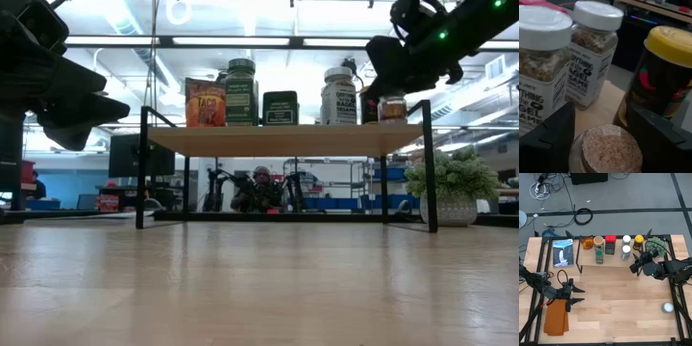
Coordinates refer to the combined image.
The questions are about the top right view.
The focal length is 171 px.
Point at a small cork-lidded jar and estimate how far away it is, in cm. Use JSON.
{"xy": [607, 149], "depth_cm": 7.5}
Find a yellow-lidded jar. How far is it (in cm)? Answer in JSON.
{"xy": [672, 78], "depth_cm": 12.8}
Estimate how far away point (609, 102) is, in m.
0.223
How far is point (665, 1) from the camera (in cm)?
264.7
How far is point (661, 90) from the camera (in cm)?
13.6
